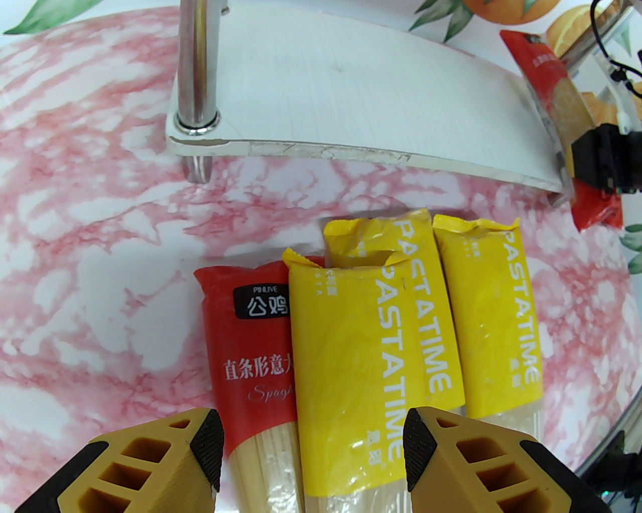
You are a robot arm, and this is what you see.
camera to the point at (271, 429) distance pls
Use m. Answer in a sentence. In this image, the depth of the point at (271, 429) is roughly 0.174 meters.
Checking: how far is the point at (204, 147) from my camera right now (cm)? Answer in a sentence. Relative to the camera, the point at (204, 147) sits at a depth of 19.5 centimeters.
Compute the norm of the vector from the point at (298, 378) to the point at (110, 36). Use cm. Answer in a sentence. The straight-line distance between the point at (298, 378) and the point at (110, 36) is 43.4 centimeters.
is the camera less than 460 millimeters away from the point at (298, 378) Yes.
